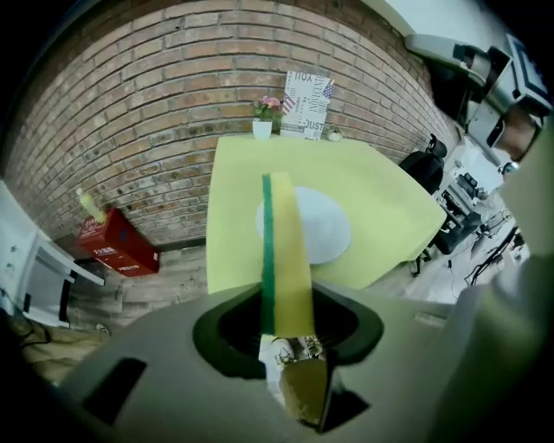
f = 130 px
measured depth of the cloth at (280,251): 11 cm
camera depth of the plate at (324,226): 20 cm
real distance the plate at (324,226) to the spot at (343,205): 8 cm
range the cloth at (280,251) to the spot at (277,291): 3 cm
farther object (the spot at (183,180) | the spot at (211,187)): The spot at (183,180)
Euclidean the spot at (206,112)–the spot at (211,187): 36 cm
